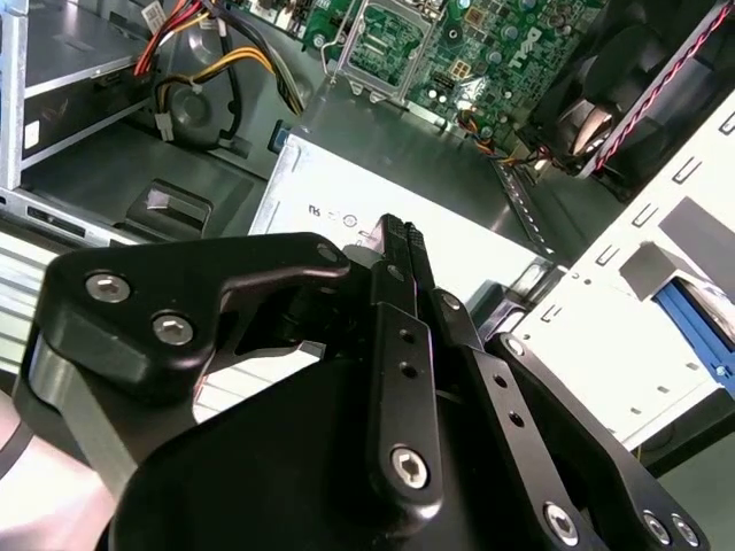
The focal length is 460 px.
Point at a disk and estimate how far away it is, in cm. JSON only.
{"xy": [699, 327], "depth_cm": 32.2}
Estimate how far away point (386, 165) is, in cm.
21.5
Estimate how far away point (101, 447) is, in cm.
6.6
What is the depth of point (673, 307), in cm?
34.7
